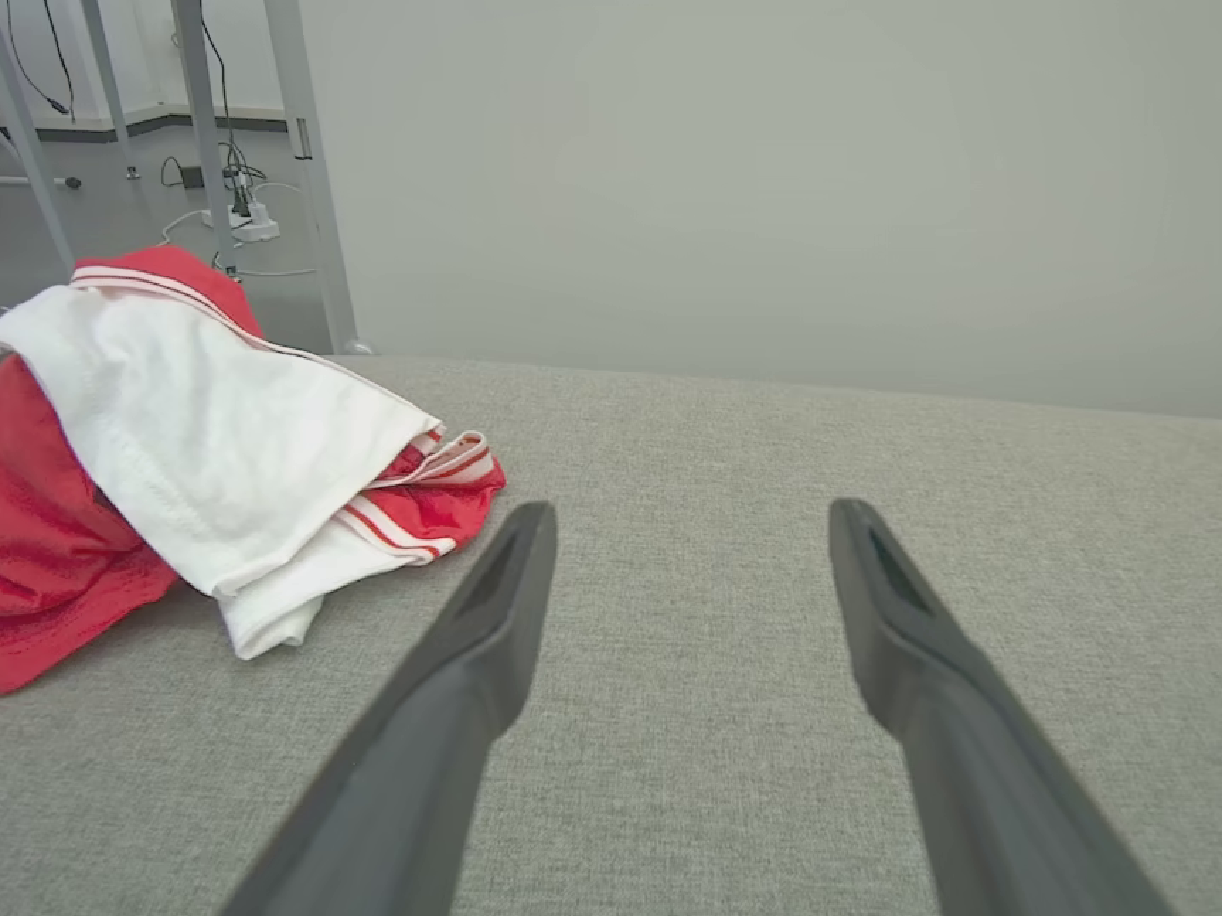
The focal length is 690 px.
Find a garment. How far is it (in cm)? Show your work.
Pixel: (290, 483)
Edges: (122, 261), (381, 572)
Span in the image = sqrt((381 - 122)^2 + (572 - 261)^2) = 405 px
Real span ≈ 16.3 cm
Depth = focal length * real span / span in the image = 690 * 16.3 / 405 = 27.8 cm
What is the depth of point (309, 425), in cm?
27.4
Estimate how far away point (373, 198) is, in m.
0.62
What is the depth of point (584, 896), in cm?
18.6
